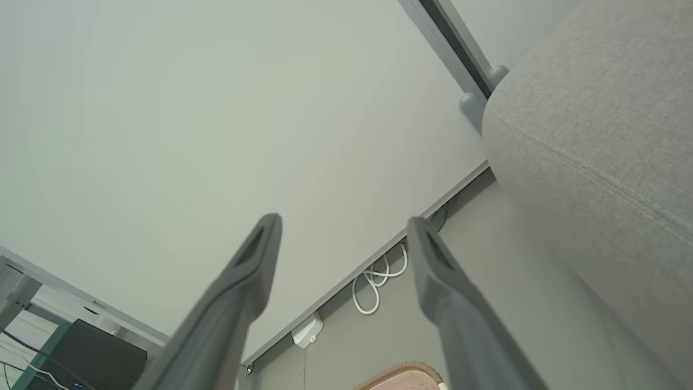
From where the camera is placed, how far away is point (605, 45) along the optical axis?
280 mm

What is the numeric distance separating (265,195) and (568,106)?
1.890 feet

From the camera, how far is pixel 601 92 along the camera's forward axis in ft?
0.837

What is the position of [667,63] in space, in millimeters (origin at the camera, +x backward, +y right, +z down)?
(-219, 231, -95)

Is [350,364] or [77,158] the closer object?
[77,158]

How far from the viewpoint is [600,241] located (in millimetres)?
242

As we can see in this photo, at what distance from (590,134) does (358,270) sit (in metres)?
0.655

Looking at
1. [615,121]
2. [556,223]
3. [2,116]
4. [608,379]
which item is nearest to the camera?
[615,121]

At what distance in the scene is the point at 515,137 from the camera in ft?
1.118

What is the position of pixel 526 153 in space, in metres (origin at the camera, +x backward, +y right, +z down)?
(-0.320, 0.182, -0.042)

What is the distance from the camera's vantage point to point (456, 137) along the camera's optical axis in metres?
0.712

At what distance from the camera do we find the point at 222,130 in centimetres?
63.5

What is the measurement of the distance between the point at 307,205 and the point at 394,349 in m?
0.372

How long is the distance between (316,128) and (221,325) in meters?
0.616

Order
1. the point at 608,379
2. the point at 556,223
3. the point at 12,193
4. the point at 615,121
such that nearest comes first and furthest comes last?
the point at 615,121, the point at 556,223, the point at 608,379, the point at 12,193

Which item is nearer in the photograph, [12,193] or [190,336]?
[190,336]

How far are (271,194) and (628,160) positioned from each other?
2.007ft

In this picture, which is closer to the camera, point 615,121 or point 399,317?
point 615,121

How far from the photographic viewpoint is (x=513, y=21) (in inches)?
24.47

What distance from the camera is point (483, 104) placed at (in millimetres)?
695

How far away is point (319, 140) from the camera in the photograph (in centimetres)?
67.1

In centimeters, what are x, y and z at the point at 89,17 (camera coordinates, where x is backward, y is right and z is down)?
(-52.3, -43.1, -29.8)

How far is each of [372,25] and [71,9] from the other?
50.9 centimetres
